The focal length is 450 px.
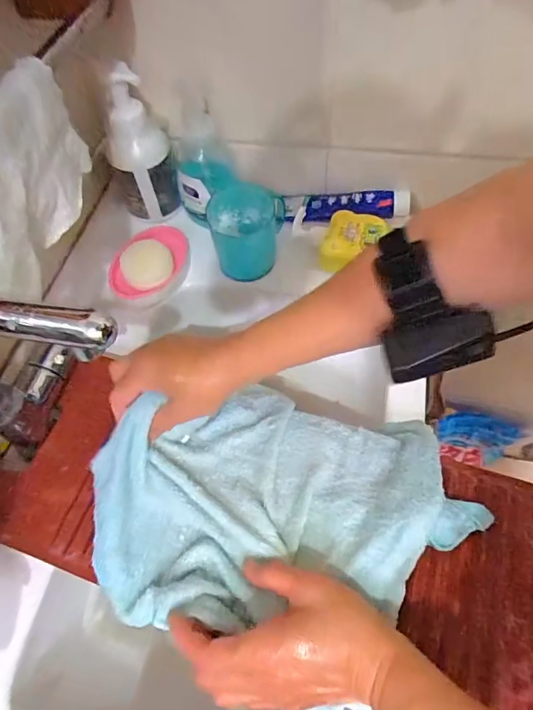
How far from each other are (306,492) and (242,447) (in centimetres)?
7.3

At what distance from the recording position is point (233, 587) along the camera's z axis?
1.169 ft

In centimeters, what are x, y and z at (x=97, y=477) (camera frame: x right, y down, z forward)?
(-15.1, 11.0, 40.0)

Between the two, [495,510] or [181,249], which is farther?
[181,249]

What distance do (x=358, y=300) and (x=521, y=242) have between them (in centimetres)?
10.5

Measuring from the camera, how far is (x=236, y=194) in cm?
56.1

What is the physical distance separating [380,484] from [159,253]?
386 millimetres

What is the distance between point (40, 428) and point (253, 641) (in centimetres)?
27.8

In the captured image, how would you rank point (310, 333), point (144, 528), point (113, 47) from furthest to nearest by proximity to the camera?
point (113, 47) > point (144, 528) > point (310, 333)

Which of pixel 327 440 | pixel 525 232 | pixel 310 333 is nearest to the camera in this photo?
pixel 525 232

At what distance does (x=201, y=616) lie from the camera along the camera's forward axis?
337 millimetres

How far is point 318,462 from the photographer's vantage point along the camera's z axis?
0.414 m

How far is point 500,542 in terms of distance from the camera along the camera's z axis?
1.232 ft

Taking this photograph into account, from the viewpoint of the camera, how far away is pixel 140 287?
566 mm

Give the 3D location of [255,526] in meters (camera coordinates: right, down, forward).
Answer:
(-0.009, 0.146, 0.378)

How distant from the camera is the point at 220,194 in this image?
22.01 inches

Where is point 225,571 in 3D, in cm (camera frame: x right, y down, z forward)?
(-3.4, 17.7, 36.5)

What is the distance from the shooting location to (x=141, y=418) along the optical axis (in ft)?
1.276

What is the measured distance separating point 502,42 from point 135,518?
586 millimetres

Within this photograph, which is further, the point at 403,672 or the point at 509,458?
the point at 509,458

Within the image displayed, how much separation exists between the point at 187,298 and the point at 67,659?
0.408 metres

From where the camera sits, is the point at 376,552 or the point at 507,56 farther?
the point at 507,56

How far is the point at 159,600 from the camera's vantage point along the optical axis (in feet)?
1.140
